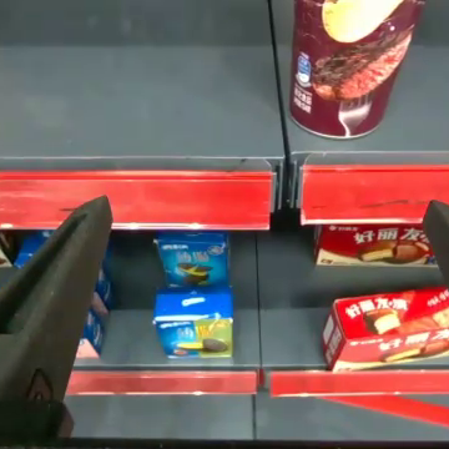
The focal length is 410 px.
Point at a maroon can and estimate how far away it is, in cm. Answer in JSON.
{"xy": [352, 33], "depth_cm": 21.9}
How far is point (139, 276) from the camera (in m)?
0.651
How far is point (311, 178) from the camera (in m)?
0.262
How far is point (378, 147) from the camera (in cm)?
26.5
